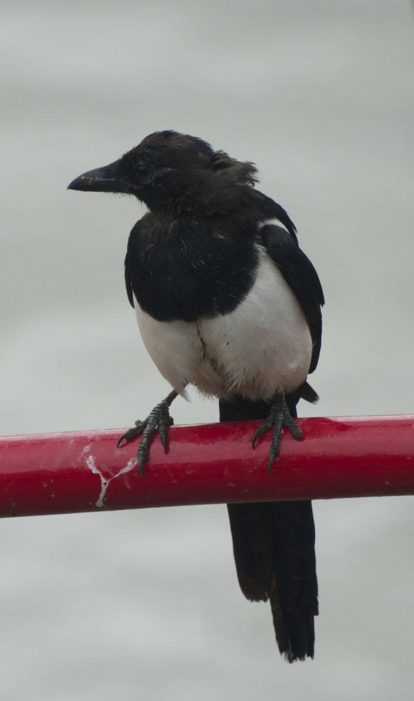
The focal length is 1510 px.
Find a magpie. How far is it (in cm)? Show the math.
Position in the image: (228, 336)
Edge pixels: (169, 130), (309, 656)
Apparent span = sqrt((309 - 169)^2 + (656 - 130)^2) = 544 px
True span: about 34.0 cm
Depth = focal length * true span / apparent span = 1510 * 34.0 / 544 = 94.4 cm
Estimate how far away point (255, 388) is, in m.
0.985
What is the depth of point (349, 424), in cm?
80.6
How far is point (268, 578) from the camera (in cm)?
93.7
